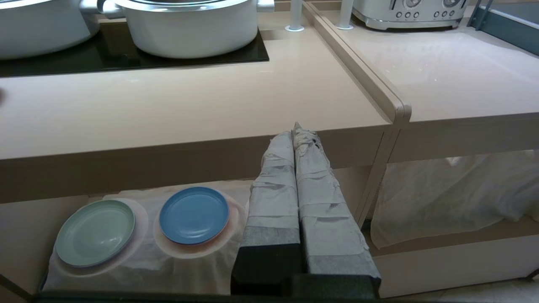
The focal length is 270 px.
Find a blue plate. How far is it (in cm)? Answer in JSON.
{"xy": [193, 216], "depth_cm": 77.3}
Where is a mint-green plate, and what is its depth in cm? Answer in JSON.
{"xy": [96, 232], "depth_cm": 73.9}
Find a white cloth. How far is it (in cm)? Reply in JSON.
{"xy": [452, 195], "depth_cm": 77.2}
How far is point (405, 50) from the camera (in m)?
0.66
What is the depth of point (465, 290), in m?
1.05
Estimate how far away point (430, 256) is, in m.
0.82
